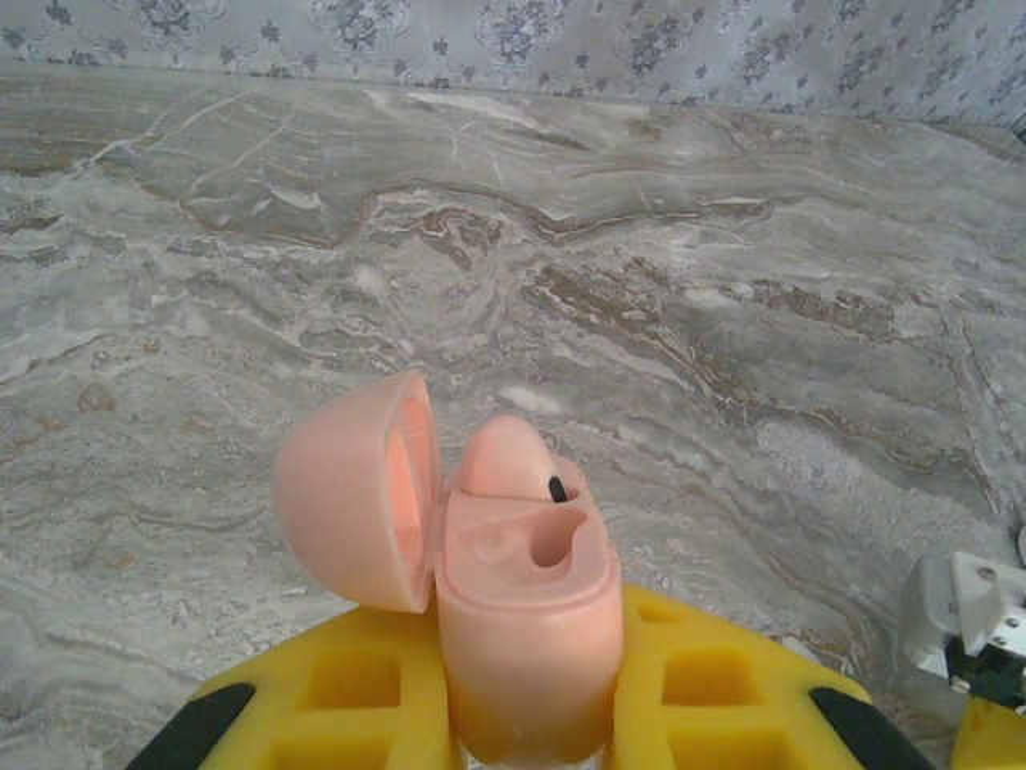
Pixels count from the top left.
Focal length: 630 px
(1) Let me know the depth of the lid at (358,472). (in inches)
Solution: 2.5 inches.
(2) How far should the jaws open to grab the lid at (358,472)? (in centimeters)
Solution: 2.0 centimeters.
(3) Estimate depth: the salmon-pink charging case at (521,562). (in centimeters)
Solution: 6.8 centimeters.
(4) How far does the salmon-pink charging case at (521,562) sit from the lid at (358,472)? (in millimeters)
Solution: 20 millimeters.
